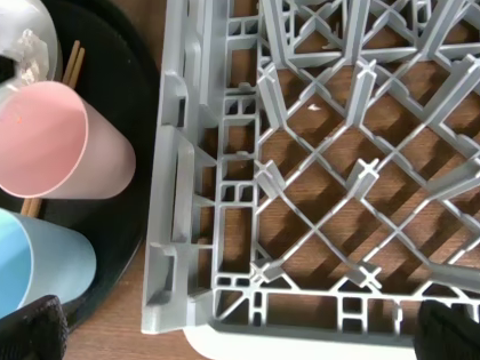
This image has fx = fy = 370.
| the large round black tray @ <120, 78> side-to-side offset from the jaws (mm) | 109 to the left |
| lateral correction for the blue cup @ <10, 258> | left |
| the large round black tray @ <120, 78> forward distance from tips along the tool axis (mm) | 274 |
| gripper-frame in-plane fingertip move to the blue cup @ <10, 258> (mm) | 174 to the left; 99 down |
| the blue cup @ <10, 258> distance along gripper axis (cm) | 16 |
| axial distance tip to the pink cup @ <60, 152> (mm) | 190 |
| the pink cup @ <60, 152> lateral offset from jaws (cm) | 14 to the left |
